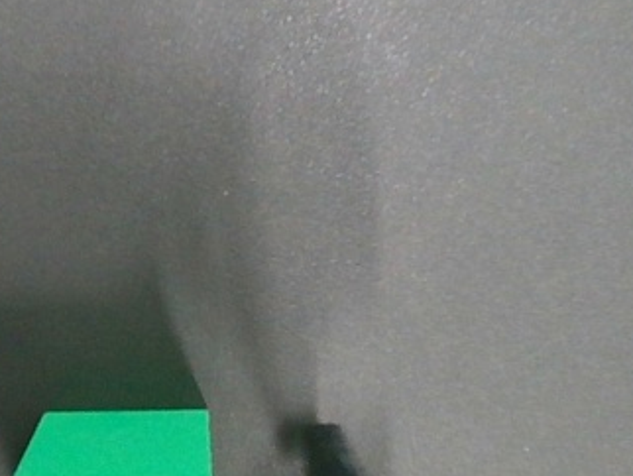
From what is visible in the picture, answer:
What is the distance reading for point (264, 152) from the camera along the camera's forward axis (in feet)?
0.491

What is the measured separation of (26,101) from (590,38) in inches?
4.37

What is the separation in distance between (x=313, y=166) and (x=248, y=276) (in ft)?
0.083

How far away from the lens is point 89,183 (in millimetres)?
145

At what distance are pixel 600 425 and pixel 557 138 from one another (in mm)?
61

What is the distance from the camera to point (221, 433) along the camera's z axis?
15.8 centimetres

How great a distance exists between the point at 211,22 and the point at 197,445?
0.261 feet

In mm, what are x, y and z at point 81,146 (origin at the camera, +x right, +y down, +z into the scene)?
(-46, -18, 143)

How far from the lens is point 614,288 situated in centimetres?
16.7

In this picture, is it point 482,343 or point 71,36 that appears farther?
point 482,343

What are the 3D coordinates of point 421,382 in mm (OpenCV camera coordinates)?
(21, 30, 163)

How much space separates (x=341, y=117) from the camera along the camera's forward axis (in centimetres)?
15.1

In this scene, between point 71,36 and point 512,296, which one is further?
point 512,296

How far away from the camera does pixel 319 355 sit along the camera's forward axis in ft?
0.520

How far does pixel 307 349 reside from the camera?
0.158m

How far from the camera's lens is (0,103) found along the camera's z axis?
0.457 feet

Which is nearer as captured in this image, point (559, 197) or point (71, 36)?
point (71, 36)

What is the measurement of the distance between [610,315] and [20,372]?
12.1 cm

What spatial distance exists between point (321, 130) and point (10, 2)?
0.213 feet

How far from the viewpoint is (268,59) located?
0.147 m

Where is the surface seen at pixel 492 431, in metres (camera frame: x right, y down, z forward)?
(0.036, 0.040, 0.167)
